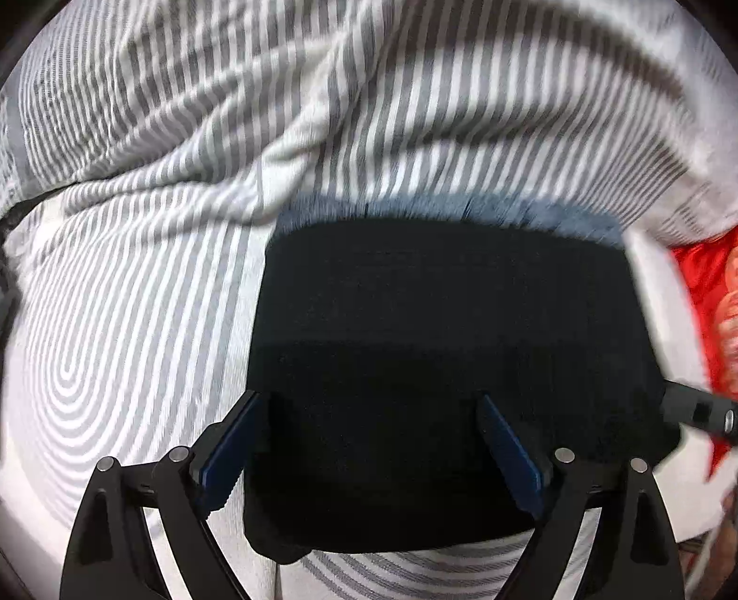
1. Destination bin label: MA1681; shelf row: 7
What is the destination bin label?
The destination bin label is MA1681.
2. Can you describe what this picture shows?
A piece of black fabric with a blue-grey edge lies on grey-and-white striped cloth, with dark gripper fingers reaching in from the bottom of the view.
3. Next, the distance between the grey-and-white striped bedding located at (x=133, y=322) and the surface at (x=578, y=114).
about 404 millimetres
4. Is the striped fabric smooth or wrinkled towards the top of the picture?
Wrinkled and bunched up
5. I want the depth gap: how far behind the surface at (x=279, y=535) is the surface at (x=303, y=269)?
about 53 millimetres
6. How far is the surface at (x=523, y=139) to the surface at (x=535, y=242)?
about 132 millimetres
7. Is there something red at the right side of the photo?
Yes, there is something red at the right edge.
